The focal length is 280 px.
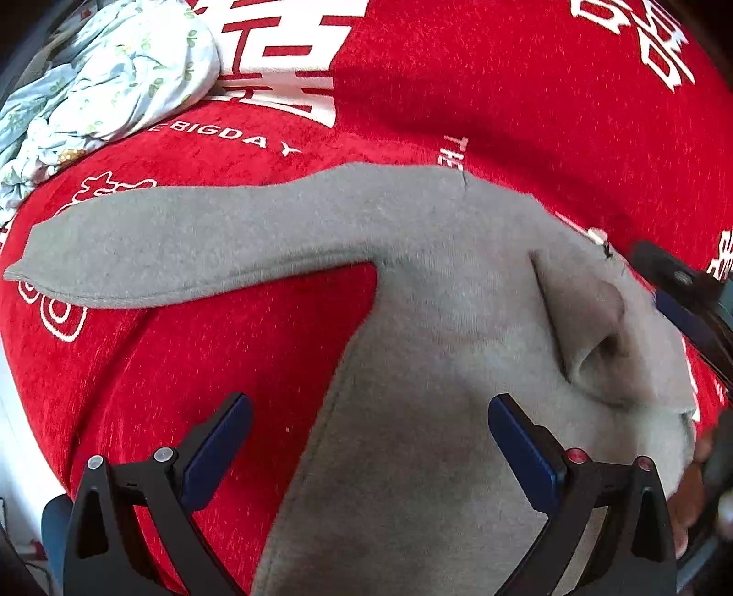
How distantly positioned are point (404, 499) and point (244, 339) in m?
0.114

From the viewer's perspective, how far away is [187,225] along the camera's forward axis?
18.0cm

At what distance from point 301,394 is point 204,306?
0.083 m

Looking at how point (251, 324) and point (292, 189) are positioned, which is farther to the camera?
point (292, 189)

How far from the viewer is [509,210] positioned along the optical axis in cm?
24.7

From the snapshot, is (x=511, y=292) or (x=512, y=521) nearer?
(x=512, y=521)

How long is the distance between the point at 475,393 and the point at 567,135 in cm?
32.0

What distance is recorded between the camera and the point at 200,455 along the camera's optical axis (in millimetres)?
65

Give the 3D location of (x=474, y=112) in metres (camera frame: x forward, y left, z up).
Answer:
(0.254, -0.124, 0.236)

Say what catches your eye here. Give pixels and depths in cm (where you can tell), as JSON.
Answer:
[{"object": "crumpled pale floral cloth", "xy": [106, 87]}, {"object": "red cover", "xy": [504, 115], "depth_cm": 24.0}, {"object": "grey garment", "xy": [458, 321], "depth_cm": 15.5}]

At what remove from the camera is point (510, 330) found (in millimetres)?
161

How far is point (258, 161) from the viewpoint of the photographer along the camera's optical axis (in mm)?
250

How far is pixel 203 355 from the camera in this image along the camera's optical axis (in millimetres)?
135

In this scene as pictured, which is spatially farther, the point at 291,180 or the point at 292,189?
the point at 291,180

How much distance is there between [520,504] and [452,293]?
0.130m

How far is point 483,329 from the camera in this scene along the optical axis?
0.156m

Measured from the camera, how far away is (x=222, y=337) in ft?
0.463

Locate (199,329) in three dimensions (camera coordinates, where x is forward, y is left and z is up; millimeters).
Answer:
(143, 99, -10)
